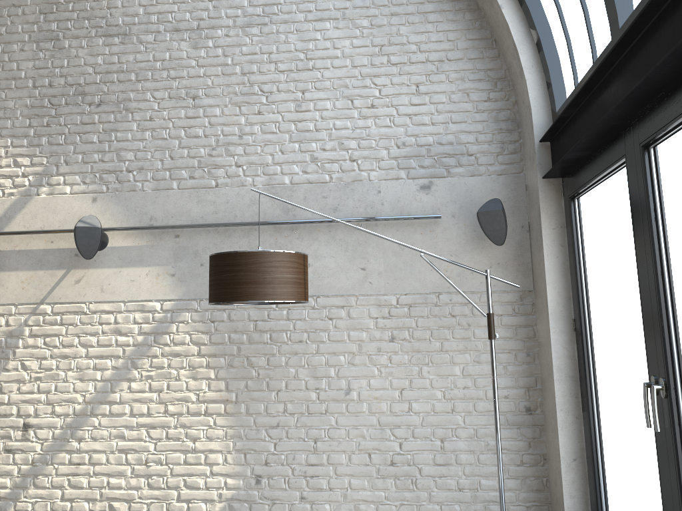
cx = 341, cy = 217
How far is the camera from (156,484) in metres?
3.91

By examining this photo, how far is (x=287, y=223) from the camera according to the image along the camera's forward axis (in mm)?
4057

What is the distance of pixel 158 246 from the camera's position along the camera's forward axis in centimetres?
418

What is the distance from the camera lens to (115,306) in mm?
4140

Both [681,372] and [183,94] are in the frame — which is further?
[183,94]

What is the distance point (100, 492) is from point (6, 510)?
67 cm

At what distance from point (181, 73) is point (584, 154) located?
9.44ft

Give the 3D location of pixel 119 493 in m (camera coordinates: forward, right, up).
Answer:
(3.92, -1.47, -1.84)

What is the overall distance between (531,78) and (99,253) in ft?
10.5

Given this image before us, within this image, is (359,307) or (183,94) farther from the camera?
(183,94)

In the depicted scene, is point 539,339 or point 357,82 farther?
point 357,82

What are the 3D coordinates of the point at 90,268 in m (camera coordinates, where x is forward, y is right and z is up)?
(4.20, -1.79, -0.37)

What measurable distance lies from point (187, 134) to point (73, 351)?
5.67 feet

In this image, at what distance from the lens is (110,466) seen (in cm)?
396

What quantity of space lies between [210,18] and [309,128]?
1.17m

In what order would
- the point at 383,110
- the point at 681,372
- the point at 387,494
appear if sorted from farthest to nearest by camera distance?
1. the point at 383,110
2. the point at 387,494
3. the point at 681,372

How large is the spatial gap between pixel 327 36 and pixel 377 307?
6.54 feet

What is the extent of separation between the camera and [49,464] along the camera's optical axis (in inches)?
158

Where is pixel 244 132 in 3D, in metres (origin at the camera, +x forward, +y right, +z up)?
(4.26, -0.69, 0.61)

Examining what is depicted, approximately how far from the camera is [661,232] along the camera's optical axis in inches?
92.4

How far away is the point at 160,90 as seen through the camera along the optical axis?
4382 millimetres

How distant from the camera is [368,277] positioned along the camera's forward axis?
3991 millimetres

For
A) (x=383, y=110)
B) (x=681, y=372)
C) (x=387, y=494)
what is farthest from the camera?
(x=383, y=110)
